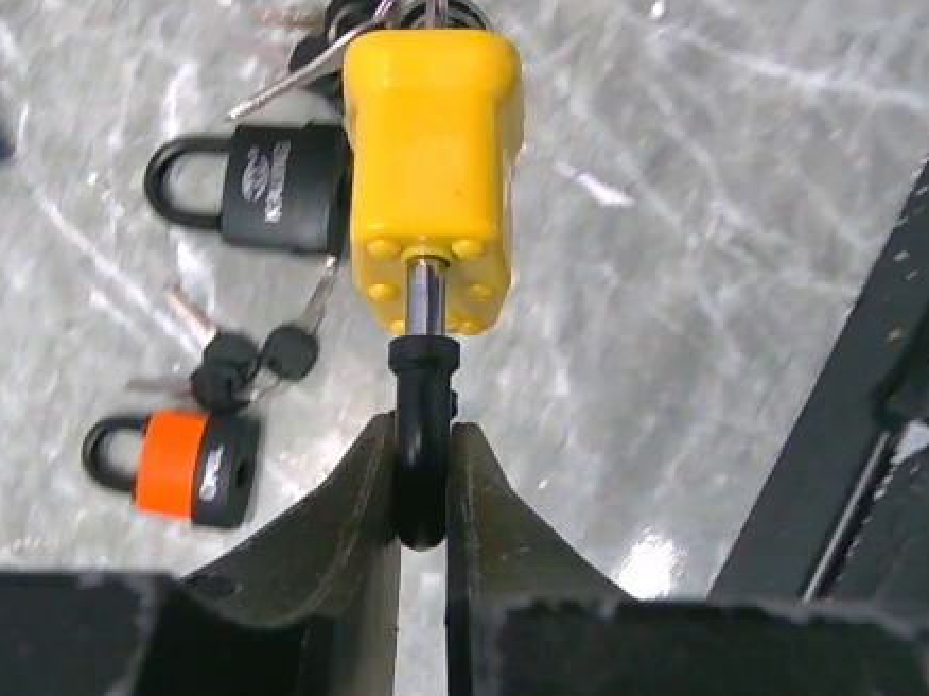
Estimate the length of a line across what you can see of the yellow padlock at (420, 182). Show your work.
Real size ≈ 2.3 cm
Endpoints: (353, 182), (510, 182)
Apparent size = 510 - 353 = 157 px
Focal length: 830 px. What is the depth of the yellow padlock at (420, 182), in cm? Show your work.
Distance from the camera = focal length × real size / apparent size = 830 × 2.3 / 157 = 12.2 cm
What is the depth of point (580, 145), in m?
0.363
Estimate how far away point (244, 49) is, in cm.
37.4
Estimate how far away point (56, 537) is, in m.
0.354
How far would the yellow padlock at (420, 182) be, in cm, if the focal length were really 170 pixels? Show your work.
Distance from the camera = focal length × real size / apparent size = 170 × 2.3 / 157 = 2.5 cm
